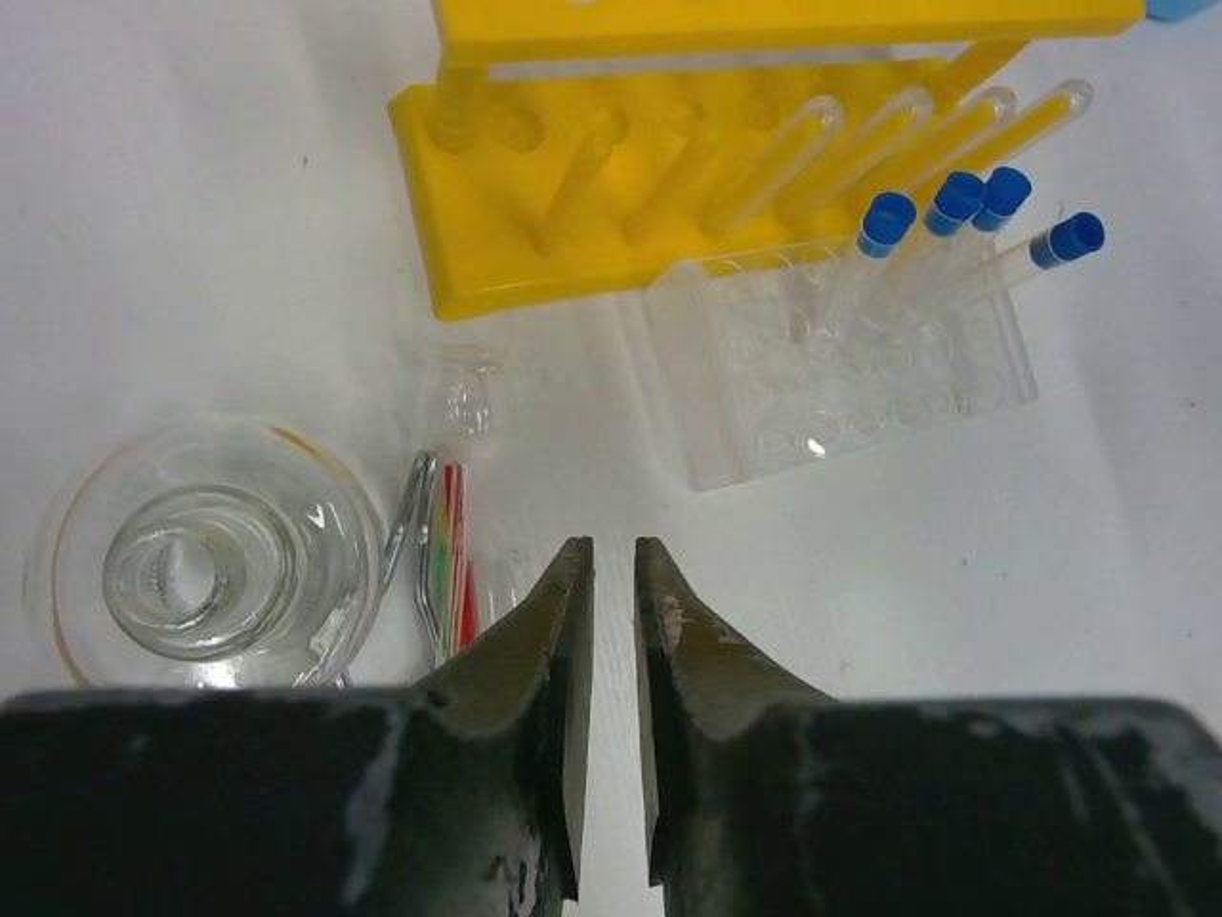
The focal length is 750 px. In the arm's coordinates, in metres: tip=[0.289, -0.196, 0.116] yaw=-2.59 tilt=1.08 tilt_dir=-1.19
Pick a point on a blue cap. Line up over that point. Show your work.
Blue cap: pixel (1075, 237)
Going straight down, the gripper lands at: (519, 567)
Offset right in the image ≈ 0.152 m
Offset up in the image ≈ 0.097 m
Image right, in the arm's axes = (cos(yaw), sin(yaw)) = (cos(-2.59), sin(-2.59)) = (-0.852, -0.524)
Image up, in the arm's axes = (-sin(yaw), cos(yaw)) = (0.524, -0.852)
Move = offset right · image right + offset up · image up = 0.152 · (-0.852, -0.524) + 0.097 · (0.524, -0.852) = (-0.079, -0.162) m
Goal = tip + move = (0.289, -0.196) + (-0.079, -0.162) = (0.210, -0.358) m
Distance to move = √((-0.079)² + (-0.162)²) = 0.180 m
Lined up before moving (within 0.02 m)? 0.180 ≥ 0.02, so no
